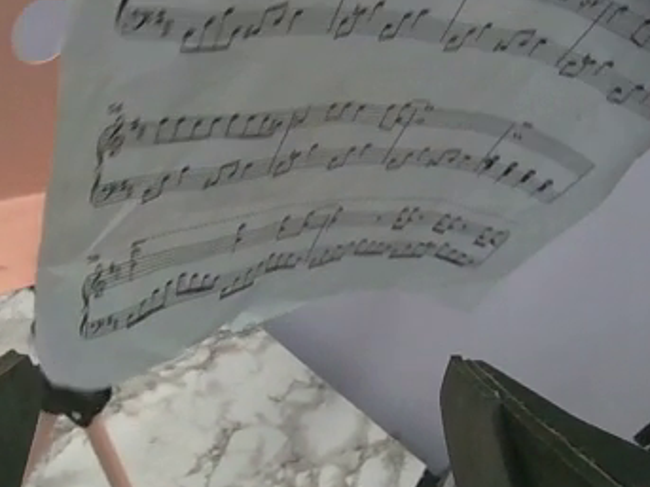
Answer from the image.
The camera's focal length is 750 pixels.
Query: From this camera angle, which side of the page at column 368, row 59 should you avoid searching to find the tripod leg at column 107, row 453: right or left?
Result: Right
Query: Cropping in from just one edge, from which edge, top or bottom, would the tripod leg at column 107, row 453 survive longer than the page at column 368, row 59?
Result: Top
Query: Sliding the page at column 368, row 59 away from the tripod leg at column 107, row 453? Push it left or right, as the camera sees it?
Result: Right
